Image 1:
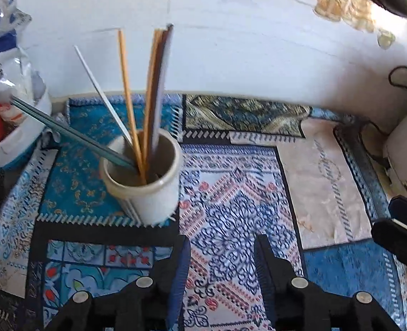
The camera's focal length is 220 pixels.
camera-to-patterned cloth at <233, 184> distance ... 32.8cm
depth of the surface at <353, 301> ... 5.5cm
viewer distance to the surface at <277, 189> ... 33.2cm
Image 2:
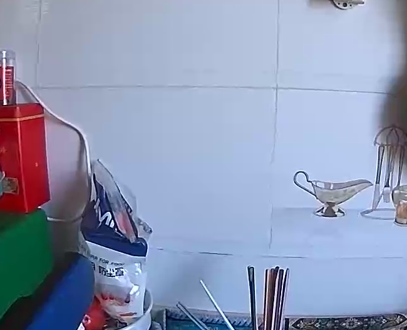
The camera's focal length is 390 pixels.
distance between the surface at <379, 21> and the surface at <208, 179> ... 38.7cm
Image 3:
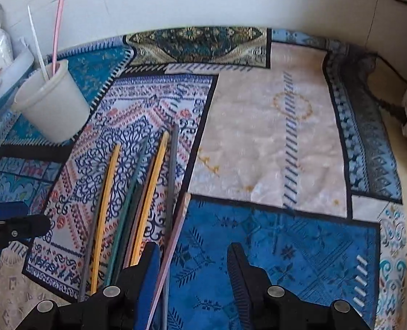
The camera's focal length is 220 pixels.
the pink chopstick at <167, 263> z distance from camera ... 17.8cm
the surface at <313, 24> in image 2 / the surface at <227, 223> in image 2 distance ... 36.6cm
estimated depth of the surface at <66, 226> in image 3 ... 20.9cm
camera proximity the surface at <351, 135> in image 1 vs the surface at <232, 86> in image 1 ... the surface at <232, 86> in image 1
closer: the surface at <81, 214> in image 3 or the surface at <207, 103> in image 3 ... the surface at <81, 214> in image 3
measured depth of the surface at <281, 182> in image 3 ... 21.4cm
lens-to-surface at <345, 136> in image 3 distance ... 23.8cm
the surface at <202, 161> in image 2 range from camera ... 64.8cm
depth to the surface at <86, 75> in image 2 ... 65.3cm
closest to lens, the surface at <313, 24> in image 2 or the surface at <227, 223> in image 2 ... the surface at <313, 24> in image 2
